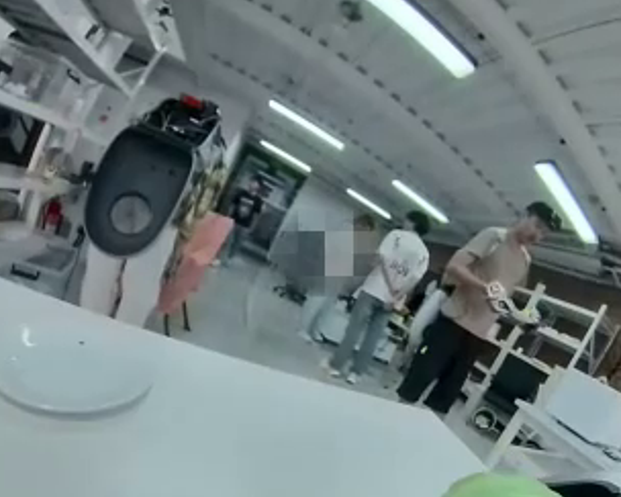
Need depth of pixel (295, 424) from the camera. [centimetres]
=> Approximately 32.1 centimetres.
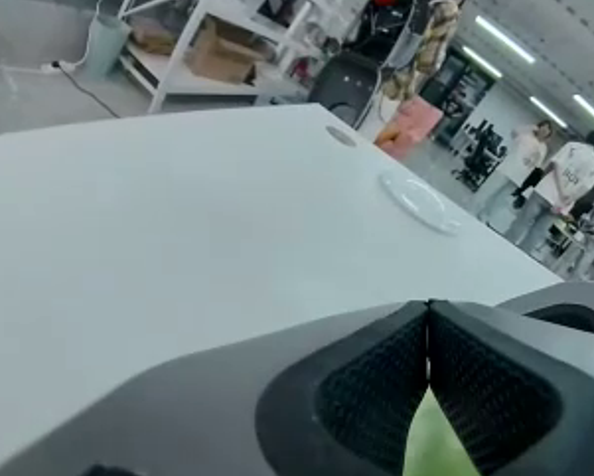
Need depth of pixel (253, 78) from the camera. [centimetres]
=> Approximately 224.0 centimetres.
